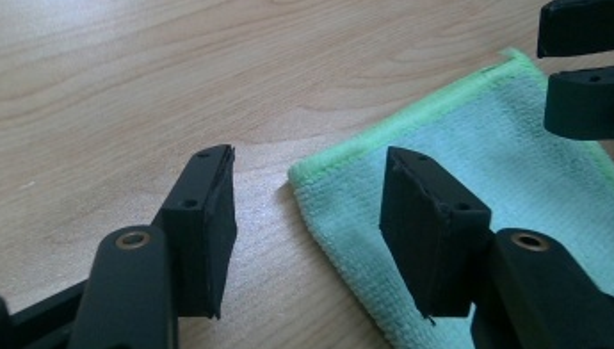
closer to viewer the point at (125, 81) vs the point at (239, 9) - The point at (125, 81).
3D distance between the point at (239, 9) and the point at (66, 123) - 8.4 centimetres.
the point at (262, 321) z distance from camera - 10.7 centimetres.
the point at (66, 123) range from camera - 11.7 centimetres.
